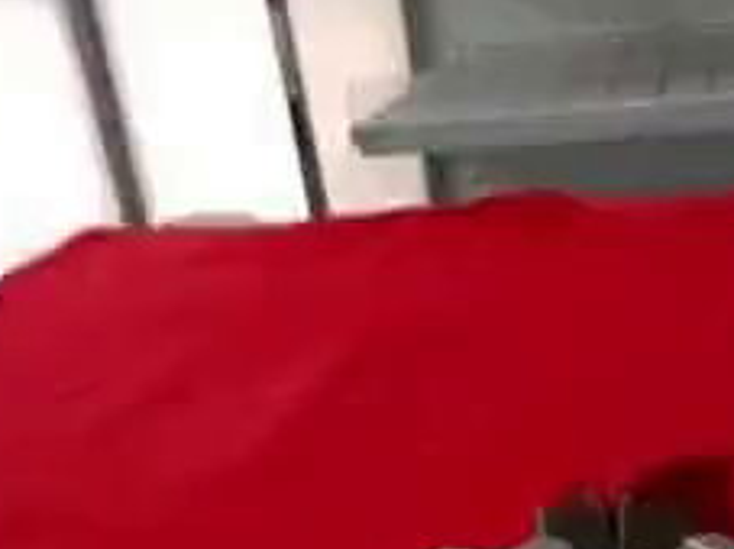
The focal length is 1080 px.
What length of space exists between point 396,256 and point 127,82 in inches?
60.52

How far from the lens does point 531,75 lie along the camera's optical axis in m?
1.39

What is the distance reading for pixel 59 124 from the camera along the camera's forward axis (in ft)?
7.14

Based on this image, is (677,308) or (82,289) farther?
(82,289)

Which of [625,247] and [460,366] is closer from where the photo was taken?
[460,366]

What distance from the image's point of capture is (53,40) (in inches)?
83.05

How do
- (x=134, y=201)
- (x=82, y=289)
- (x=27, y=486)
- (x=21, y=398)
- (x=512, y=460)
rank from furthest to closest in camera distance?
(x=134, y=201) > (x=82, y=289) > (x=21, y=398) > (x=27, y=486) > (x=512, y=460)

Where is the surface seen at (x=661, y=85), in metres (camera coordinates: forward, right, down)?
(1.228, 0.346, -0.223)

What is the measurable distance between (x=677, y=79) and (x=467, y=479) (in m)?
0.96

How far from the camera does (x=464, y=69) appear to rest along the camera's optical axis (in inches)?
58.23

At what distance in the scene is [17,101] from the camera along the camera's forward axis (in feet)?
7.19

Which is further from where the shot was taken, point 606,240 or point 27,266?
point 27,266

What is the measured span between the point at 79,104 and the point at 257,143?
0.36 meters

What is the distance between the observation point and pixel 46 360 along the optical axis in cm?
59.1

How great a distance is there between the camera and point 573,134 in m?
1.21

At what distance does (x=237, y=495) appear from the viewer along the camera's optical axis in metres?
0.42

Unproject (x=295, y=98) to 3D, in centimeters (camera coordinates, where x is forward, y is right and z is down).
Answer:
(118.8, -7.0, -18.8)

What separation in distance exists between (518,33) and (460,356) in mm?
1140

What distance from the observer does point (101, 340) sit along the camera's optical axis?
0.60 m

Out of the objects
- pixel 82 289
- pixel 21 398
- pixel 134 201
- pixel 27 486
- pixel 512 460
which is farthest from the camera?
pixel 134 201

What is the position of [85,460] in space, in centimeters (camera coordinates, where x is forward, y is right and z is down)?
(47.6, -11.4, 7.8)

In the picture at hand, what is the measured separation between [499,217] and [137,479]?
0.30m

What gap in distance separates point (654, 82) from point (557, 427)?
36.22 inches
